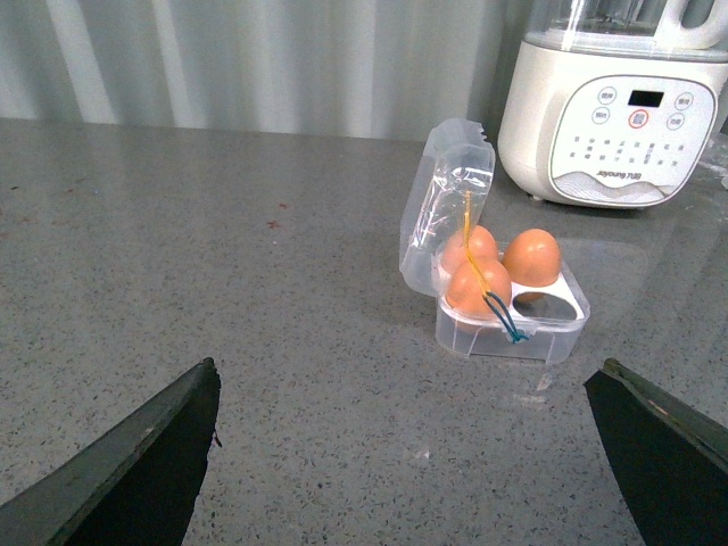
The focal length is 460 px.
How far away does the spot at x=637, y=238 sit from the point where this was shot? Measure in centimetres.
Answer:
48.1
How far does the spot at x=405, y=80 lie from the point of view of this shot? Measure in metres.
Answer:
0.701
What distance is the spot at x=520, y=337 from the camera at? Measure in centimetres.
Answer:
28.2
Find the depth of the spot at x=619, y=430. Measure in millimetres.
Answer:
90
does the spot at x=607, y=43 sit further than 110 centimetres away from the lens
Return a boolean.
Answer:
False
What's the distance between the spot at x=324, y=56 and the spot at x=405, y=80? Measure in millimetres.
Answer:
128
